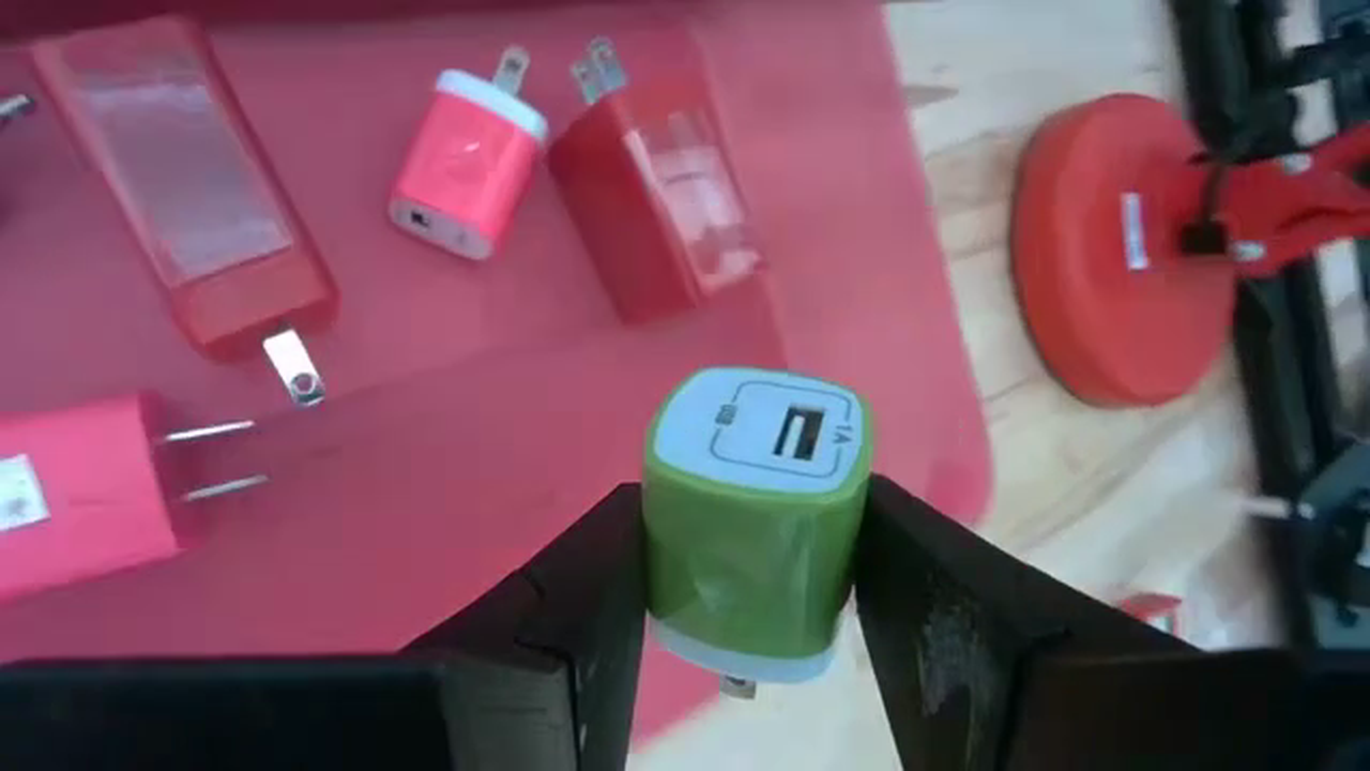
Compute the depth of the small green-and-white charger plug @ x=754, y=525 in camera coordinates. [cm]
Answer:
8.4 cm
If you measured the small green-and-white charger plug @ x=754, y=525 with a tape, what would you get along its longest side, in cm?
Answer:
4.3 cm
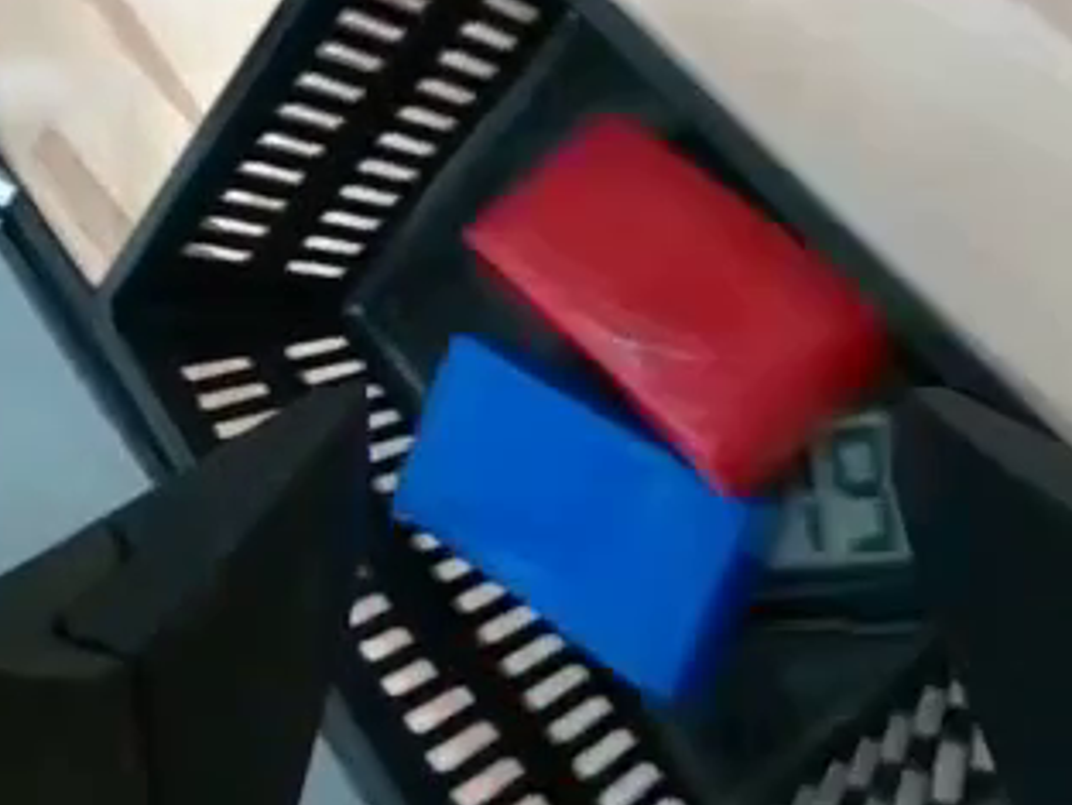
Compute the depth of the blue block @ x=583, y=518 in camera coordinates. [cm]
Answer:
18.2 cm
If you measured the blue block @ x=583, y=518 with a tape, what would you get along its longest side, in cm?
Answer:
6.2 cm
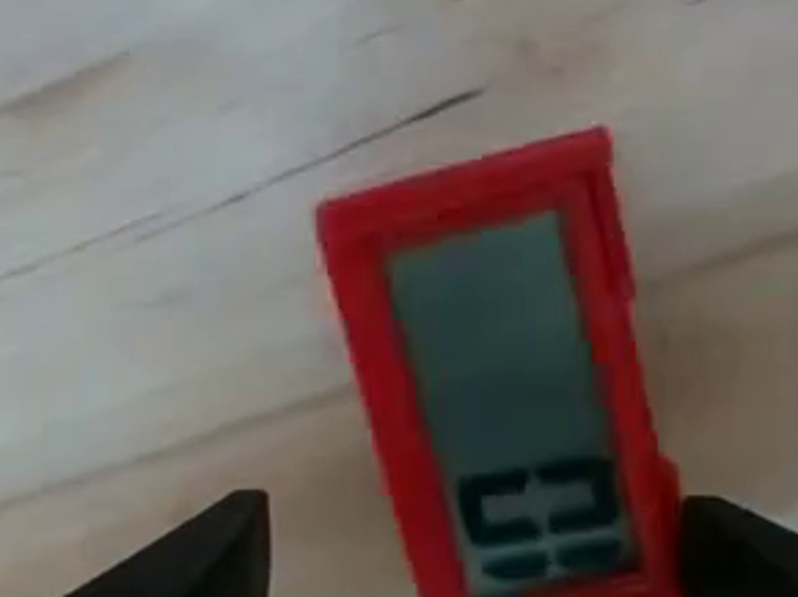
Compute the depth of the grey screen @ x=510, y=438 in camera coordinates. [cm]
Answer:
10.8 cm
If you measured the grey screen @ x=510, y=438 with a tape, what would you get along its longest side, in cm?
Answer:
4.4 cm
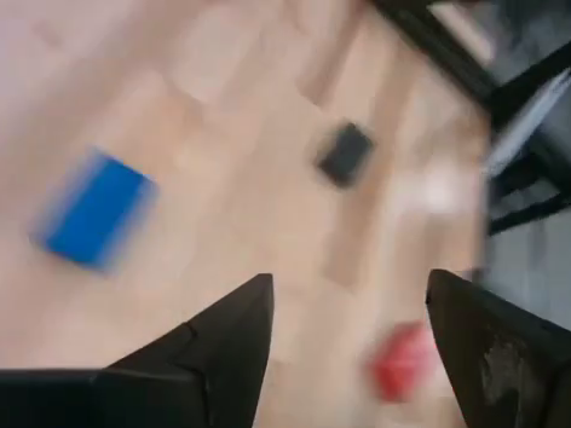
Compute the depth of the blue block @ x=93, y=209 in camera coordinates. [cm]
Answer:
22.0 cm
